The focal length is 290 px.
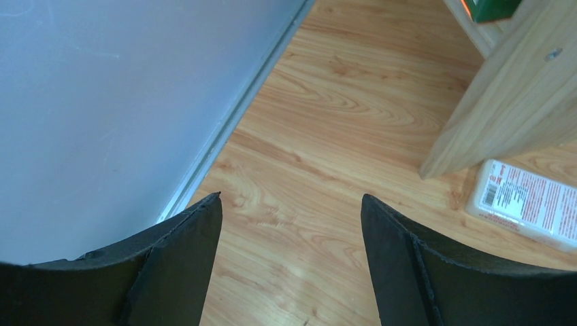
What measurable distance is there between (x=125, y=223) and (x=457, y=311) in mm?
435

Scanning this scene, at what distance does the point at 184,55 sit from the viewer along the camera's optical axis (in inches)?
15.14

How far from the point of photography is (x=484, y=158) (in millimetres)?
357

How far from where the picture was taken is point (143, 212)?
42.6 centimetres

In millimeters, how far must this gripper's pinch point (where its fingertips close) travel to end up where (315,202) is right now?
244

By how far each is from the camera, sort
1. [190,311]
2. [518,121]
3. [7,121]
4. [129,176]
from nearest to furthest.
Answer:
[190,311]
[7,121]
[518,121]
[129,176]

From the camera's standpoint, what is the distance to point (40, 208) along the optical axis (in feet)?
0.956

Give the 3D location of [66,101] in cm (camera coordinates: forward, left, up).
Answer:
(27.5, 21.6, 6.1)

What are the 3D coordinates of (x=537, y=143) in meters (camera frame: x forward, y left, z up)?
(0.350, -0.293, 0.027)

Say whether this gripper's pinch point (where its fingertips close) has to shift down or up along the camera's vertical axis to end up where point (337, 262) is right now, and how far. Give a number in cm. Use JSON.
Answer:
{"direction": "down", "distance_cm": 9.9}

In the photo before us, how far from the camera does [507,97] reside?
0.233 meters

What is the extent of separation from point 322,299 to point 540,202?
0.268 meters

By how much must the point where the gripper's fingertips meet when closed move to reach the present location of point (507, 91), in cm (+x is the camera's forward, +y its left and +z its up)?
(7.4, -16.6, 7.5)

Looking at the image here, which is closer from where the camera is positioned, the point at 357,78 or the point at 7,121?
the point at 7,121

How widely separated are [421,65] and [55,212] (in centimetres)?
51.8

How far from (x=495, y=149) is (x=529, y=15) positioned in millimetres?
207

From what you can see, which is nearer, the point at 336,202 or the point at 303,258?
the point at 303,258

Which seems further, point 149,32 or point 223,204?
point 223,204

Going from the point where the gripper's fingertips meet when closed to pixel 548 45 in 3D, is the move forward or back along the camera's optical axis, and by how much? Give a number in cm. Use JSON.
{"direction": "forward", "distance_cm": 3.4}

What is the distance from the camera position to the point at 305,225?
0.378m

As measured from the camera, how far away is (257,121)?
17.89 inches

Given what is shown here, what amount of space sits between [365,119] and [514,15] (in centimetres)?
26.0

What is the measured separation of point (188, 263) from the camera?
0.327ft

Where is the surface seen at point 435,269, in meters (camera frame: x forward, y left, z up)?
(0.073, -0.036, -0.026)

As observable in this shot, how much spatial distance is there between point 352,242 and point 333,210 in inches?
1.83

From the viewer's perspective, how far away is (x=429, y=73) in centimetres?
44.8

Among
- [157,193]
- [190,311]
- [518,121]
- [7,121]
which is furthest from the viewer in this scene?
[157,193]
